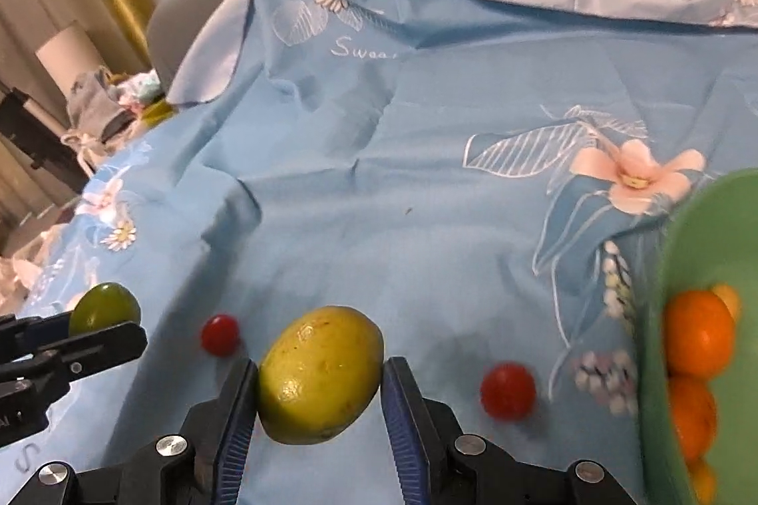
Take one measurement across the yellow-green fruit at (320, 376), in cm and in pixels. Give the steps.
Real size: about 3.9 cm
Edges: (319, 442), (322, 307)
Size in pixels = sqrt((322 - 319)^2 + (442 - 307)^2) = 135 px
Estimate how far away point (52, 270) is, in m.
0.440
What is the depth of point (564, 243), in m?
0.206
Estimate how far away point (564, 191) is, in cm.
22.0
